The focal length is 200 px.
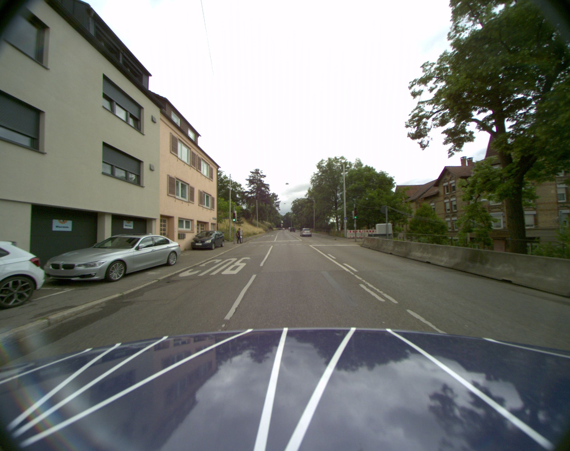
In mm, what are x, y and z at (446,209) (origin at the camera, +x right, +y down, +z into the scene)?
(27986, -3163, 34846)

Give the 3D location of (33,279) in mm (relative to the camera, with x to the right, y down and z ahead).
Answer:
(-5656, 1155, 4474)

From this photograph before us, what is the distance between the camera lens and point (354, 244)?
70.8 feet

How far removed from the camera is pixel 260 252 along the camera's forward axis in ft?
46.5

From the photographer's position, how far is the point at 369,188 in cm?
2786

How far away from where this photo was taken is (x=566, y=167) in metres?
8.14

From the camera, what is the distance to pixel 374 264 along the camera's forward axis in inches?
410

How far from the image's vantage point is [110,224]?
8929 millimetres

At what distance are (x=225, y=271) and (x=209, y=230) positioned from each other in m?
12.0

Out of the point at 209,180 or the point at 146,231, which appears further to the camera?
the point at 209,180

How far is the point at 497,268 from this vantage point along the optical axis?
19.6 ft

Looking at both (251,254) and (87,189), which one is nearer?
(87,189)

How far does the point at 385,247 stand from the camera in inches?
498

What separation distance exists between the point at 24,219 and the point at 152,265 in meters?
3.59

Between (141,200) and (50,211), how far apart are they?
4035mm

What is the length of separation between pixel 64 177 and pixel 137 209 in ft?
10.9

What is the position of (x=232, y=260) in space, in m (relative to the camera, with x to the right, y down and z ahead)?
(-3.06, 1.83, 11.35)

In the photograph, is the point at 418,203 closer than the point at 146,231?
No

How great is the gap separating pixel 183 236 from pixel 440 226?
24.1 m

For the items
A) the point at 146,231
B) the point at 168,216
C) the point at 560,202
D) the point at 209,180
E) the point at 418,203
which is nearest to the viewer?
the point at 146,231

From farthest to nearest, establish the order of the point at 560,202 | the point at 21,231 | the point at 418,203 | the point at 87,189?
the point at 418,203 → the point at 560,202 → the point at 87,189 → the point at 21,231

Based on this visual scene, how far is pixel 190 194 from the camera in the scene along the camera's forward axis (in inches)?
618

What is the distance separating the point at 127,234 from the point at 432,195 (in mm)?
45851
